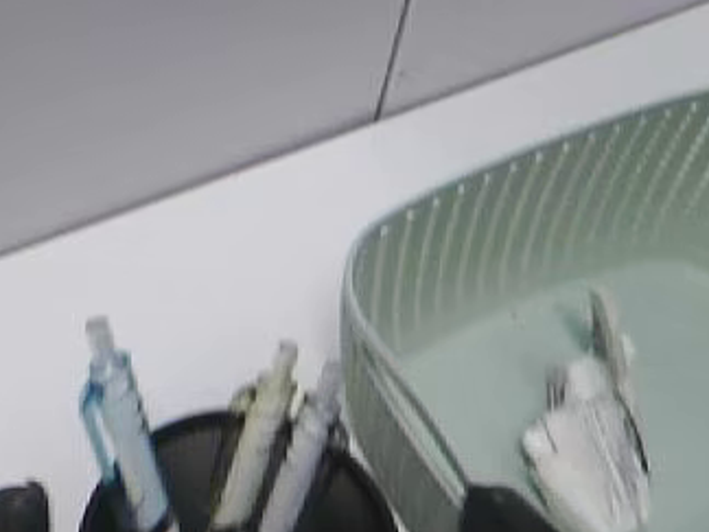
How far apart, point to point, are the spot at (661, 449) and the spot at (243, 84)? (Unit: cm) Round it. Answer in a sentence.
The actual distance between the spot at (661, 449) and the spot at (243, 84) is close to 22 cm.

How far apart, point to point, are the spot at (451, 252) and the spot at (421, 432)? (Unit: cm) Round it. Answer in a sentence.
The actual distance between the spot at (451, 252) and the spot at (421, 432) is close to 10 cm.

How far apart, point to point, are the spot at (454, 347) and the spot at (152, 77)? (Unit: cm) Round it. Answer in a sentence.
The actual distance between the spot at (454, 347) and the spot at (152, 77) is close to 16 cm.

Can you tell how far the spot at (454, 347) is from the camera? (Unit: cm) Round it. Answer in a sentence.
The camera sees the spot at (454, 347) at a depth of 43 cm.

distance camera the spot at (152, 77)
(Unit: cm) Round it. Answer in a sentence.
Relative to the camera, the spot at (152, 77) sits at a depth of 41 cm.

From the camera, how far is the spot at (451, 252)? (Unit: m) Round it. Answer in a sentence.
The z-distance from the camera to the spot at (451, 252) is 0.42 m.

